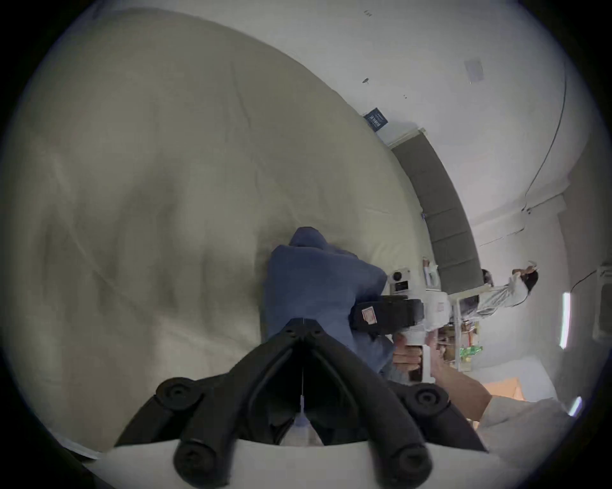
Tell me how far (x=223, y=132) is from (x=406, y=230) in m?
0.664

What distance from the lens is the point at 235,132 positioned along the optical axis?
0.188 meters

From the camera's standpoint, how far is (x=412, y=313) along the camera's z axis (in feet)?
0.580

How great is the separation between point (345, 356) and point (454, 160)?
2131mm

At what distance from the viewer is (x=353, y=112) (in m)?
0.781

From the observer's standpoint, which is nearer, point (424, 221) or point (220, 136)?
point (220, 136)

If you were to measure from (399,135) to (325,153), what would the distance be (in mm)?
1276

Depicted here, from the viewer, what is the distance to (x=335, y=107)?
55.7cm

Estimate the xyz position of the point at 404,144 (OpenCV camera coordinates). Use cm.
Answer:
(75.1, -77.3, 110.2)

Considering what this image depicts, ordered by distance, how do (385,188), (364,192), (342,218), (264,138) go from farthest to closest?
1. (385,188)
2. (364,192)
3. (342,218)
4. (264,138)

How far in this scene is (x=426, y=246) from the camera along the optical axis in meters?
0.811

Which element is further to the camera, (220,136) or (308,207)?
(308,207)

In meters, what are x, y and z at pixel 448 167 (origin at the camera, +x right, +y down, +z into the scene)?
(1.428, -0.781, 1.339)

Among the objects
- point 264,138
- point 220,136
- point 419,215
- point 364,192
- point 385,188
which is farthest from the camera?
point 419,215

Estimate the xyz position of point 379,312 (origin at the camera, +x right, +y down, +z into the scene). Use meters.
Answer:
(0.085, 0.078, 0.190)

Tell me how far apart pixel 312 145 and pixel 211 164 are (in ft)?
0.696

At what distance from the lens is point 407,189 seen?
89.4cm

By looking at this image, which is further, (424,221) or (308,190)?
(424,221)

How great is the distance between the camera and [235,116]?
0.639 feet

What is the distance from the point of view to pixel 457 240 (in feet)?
2.648

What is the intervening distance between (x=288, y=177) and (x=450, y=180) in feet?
3.867

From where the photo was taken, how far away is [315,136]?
33.1 cm

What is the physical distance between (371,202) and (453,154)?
1.807m
